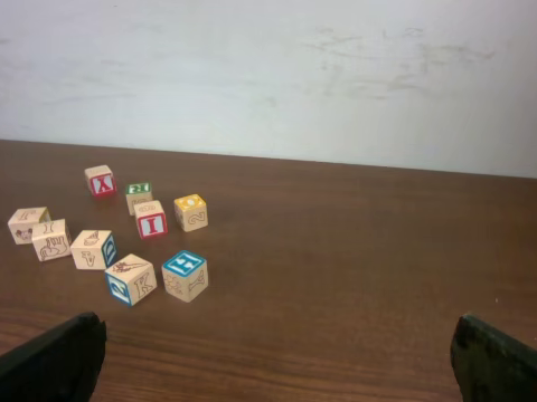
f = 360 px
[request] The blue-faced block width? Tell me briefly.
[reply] Something like 46 mm.
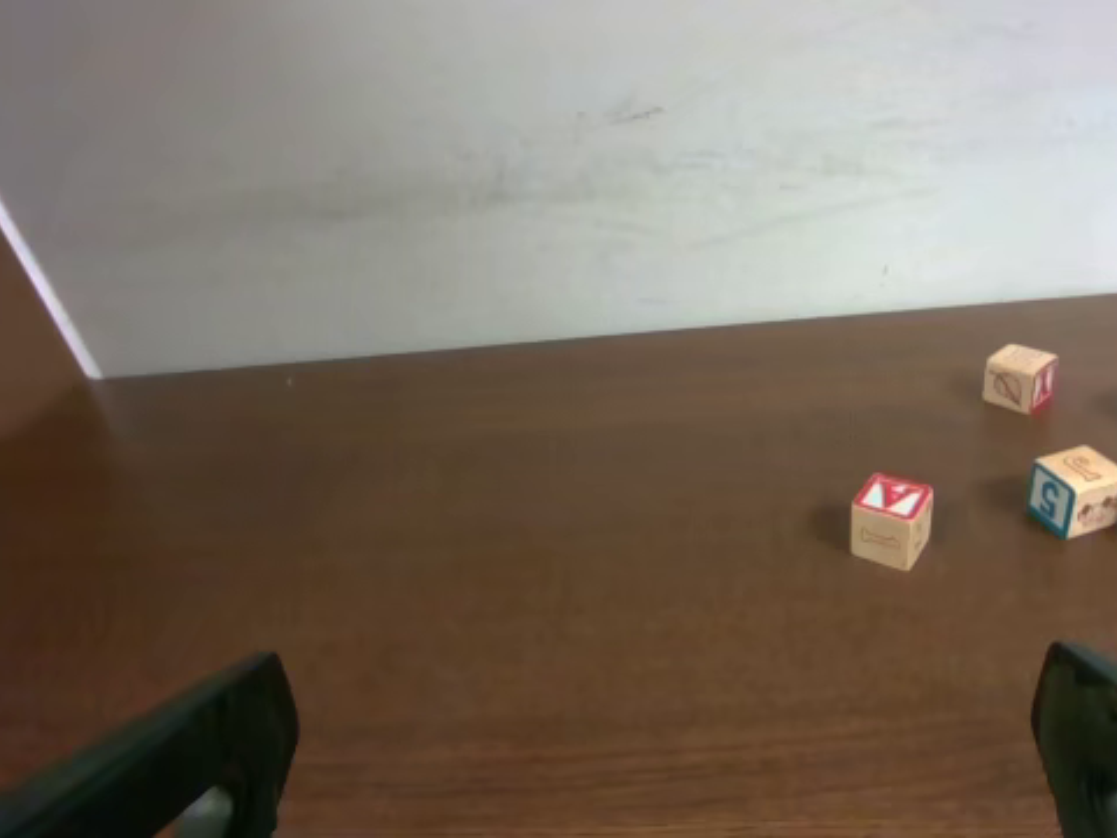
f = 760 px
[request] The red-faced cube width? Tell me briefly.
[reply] Something like 38 mm.
